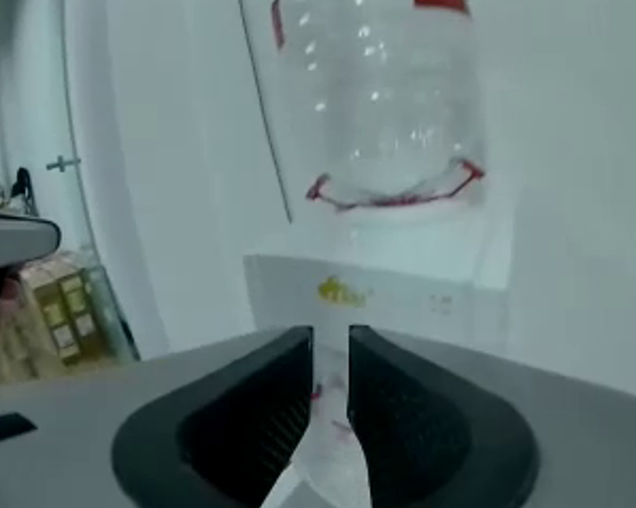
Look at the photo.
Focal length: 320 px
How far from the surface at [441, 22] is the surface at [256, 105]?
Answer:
0.486 m
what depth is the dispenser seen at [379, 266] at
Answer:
0.290 m
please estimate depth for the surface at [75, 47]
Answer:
0.509 m
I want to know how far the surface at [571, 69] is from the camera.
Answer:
0.327 m
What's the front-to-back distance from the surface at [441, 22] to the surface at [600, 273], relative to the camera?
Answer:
0.171 m
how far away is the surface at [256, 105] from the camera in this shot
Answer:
0.641 m
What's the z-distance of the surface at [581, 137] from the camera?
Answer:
0.359 m
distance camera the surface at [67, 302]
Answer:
1.535 m
